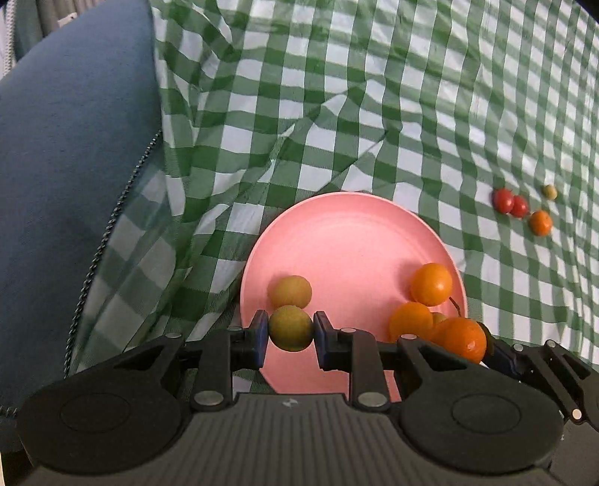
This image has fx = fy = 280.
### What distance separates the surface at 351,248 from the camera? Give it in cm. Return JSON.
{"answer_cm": 24.6}

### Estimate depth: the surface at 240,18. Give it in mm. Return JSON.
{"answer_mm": 279}

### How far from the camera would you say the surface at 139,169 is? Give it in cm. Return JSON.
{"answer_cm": 22.7}

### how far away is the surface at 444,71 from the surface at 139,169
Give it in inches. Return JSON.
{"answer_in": 17.5}

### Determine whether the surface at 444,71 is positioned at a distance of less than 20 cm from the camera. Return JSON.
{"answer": false}

